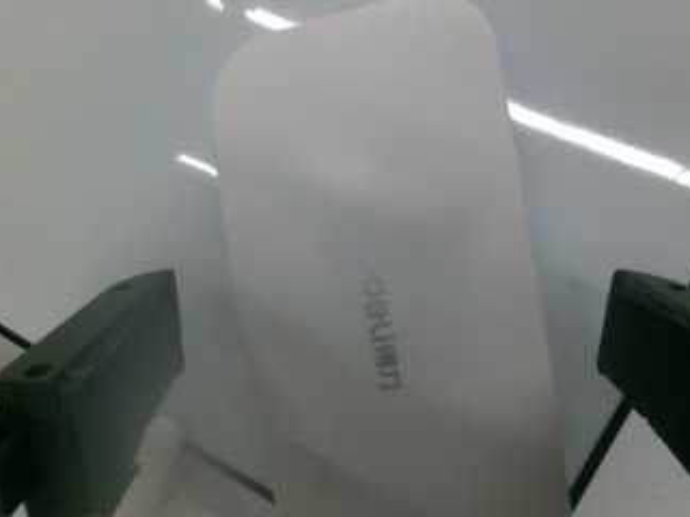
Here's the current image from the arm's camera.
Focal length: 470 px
more distant of the spot at x=628, y=57 / the spot at x=134, y=48 = the spot at x=134, y=48
the spot at x=18, y=255 depth estimate = 14 centimetres
nearer item, the spot at x=516, y=375 vs the spot at x=26, y=138 = the spot at x=516, y=375
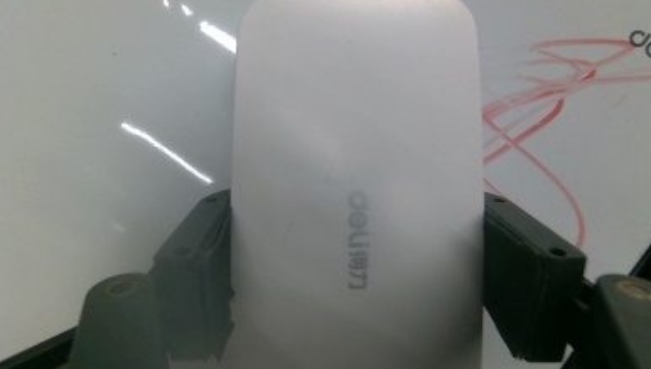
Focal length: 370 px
more distant of the spot at x=150, y=95 / the eraser @ x=356, y=199 = the spot at x=150, y=95
the spot at x=270, y=125 depth estimate = 8 centimetres
